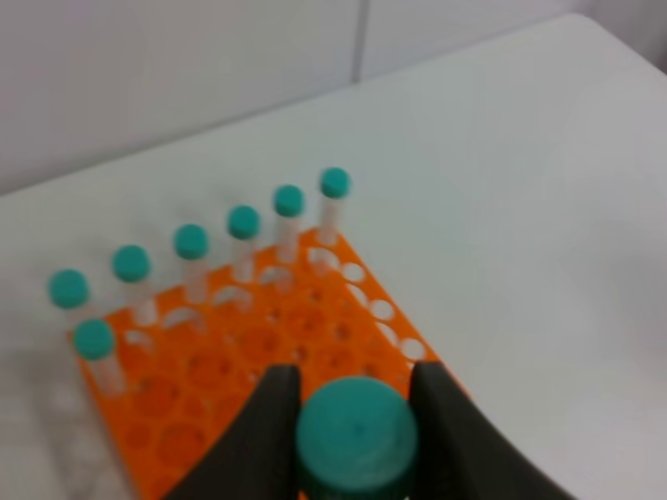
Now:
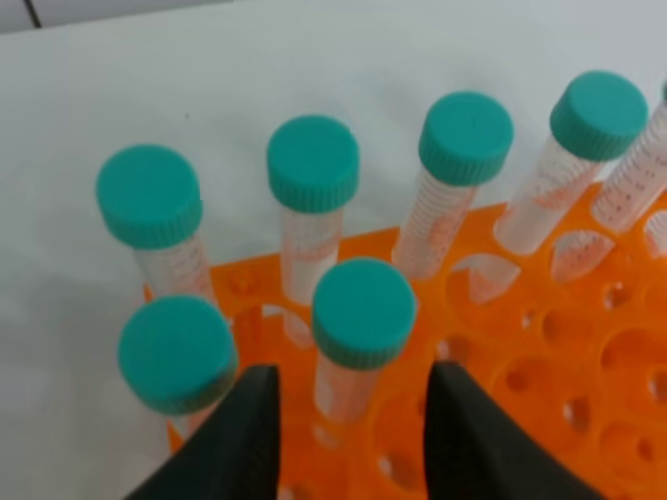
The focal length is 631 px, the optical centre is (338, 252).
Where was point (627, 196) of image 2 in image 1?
[288, 247]
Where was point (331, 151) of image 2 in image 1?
[140, 257]
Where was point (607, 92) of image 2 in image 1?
[246, 215]
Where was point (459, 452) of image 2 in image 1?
on the gripper
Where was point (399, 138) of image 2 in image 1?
hidden
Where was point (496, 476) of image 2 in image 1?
on the gripper
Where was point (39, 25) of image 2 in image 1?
out of view
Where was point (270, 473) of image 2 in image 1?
on the gripper
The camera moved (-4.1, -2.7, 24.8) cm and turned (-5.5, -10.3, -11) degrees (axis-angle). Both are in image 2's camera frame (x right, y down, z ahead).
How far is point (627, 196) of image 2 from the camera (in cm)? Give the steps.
In image 1: (288, 247)
Lens distortion: small
With the camera's turn undone = (288, 247) rotated by (5.5, 10.3, 11) degrees = (409, 188)
Disparity in x = 409 - 627 = -218 px
Pixels from centre = 409 - 338 = 71 px
Depth = (focal length * move right - pixels from centre * move ahead) / disparity = (631 * (-4.1) - 71 * 24.8) / (-218) = (-2587.1 - 1760.8) / (-218) = -4347.9 / (-218) = 19.9 cm
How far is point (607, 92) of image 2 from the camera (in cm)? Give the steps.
In image 1: (246, 215)
Lens distortion: small
With the camera's turn undone = (246, 215) rotated by (5.5, 10.3, 11) degrees = (374, 148)
Disparity in x = 374 - 607 = -233 px
Pixels from centre = 374 - 338 = 36 px
Depth = (focal length * move right - pixels from centre * move ahead) / disparity = (631 * (-4.1) - 36 * 24.8) / (-233) = (-2587.1 - 892.8) / (-233) = -3479.9 / (-233) = 14.9 cm
